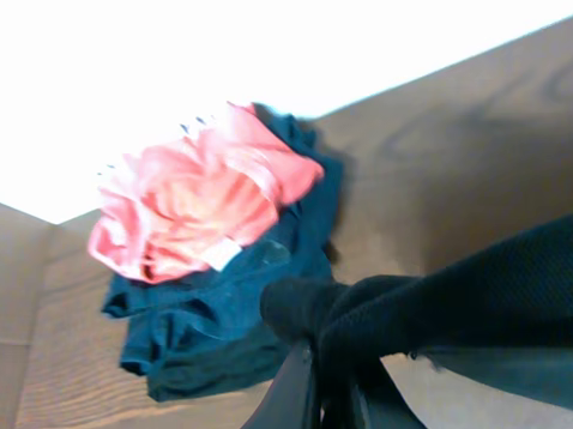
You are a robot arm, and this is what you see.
What's the real length of the cloth located at 195,195, longest dimension?
[A] 11.5 cm
[B] 5.4 cm
[C] 24.5 cm
Answer: [C]
Please give distance of the cloth located at 195,195 from the white tag located at 219,253.
[A] 32.3 cm
[B] 6.9 cm
[C] 14.9 cm
Answer: [B]
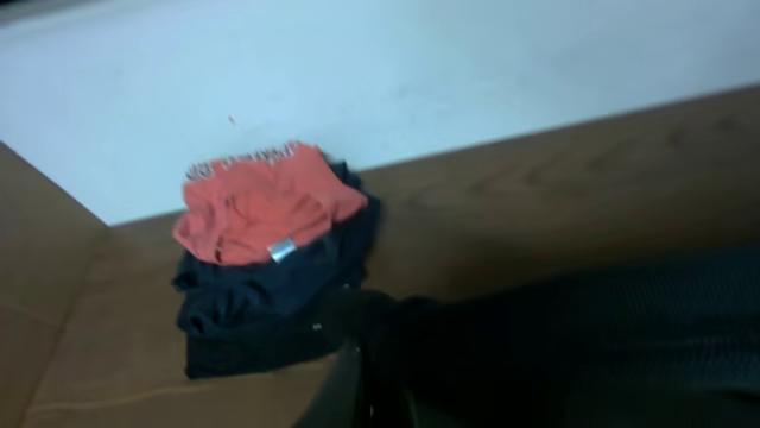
Please give distance of the cloth located at 267,196 from the white tag located at 280,249.
[A] 8.2 cm
[B] 11.6 cm
Answer: [A]
